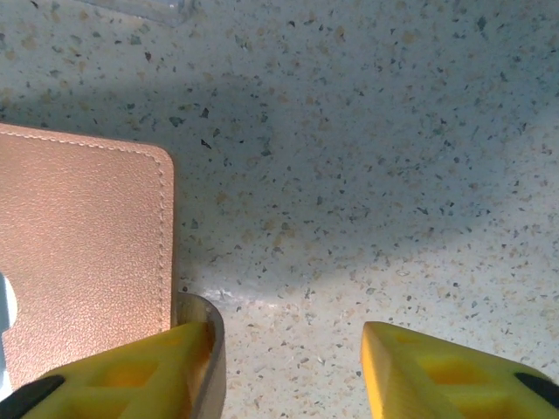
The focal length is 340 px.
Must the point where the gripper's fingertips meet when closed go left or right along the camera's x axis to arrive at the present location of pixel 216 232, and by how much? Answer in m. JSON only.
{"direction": "left", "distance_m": 0.025}

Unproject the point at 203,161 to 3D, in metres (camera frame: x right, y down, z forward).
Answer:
(-0.026, -0.018, 0.118)

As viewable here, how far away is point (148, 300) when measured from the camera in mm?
102

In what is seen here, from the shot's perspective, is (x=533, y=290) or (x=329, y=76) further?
(x=533, y=290)

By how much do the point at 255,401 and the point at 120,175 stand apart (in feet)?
0.36

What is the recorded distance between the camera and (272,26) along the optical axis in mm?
110

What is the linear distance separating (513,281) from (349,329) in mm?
75

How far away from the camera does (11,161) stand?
95mm

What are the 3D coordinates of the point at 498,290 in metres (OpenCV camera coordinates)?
(0.095, 0.034, 0.148)

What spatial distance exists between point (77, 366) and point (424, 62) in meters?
0.13

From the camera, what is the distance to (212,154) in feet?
0.39

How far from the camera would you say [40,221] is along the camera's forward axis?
0.10 m

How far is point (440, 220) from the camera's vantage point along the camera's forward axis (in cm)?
13.6

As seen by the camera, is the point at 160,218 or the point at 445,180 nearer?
the point at 160,218

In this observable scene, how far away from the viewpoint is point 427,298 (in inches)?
5.67

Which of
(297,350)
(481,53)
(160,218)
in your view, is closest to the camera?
(160,218)

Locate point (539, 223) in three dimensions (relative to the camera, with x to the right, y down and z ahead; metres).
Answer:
(0.109, 0.005, 0.142)

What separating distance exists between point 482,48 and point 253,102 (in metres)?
0.08

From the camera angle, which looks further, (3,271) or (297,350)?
(297,350)

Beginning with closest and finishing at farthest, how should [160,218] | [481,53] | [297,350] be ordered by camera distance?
1. [160,218]
2. [481,53]
3. [297,350]

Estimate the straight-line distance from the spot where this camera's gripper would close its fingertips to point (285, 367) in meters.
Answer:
0.06

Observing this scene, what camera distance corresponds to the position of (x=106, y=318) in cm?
10.4

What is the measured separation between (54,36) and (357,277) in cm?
13.2

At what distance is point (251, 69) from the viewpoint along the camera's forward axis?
0.368ft

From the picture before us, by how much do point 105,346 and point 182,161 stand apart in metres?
0.06

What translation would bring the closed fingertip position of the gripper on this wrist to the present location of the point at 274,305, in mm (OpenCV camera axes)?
(-4, 2, 42)

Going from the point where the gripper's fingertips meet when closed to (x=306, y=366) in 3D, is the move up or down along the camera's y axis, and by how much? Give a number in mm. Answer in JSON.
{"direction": "down", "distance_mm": 30}
